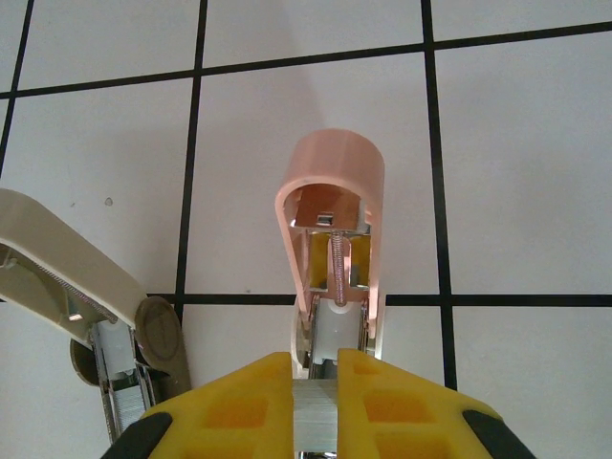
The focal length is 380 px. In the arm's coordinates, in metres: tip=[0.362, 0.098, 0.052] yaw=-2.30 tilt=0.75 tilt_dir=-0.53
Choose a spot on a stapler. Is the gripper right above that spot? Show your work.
Stapler: pixel (330, 220)
Spot straight below the gripper: (315, 372)
Offset right in the picture ≈ 0.008 m
Offset up in the picture ≈ 0.031 m
Picture right, in the arm's axes = (cos(yaw), sin(yaw)) = (cos(-2.30), sin(-2.30)) = (-0.666, -0.746)
Picture up, in the arm's axes = (-sin(yaw), cos(yaw)) = (0.746, -0.666)
Move = offset right * picture right + offset up * picture up = 0.008 * (-0.666, -0.746) + 0.031 * (0.746, -0.666) = (0.018, -0.027) m
Target = tip + move = (0.362, 0.098) + (0.018, -0.027) = (0.380, 0.071) m
Distance to move = sqrt(0.018^2 + (-0.027)^2) = 0.032 m
Lined up (within 0.02 m)? 0.032 >= 0.02, so no
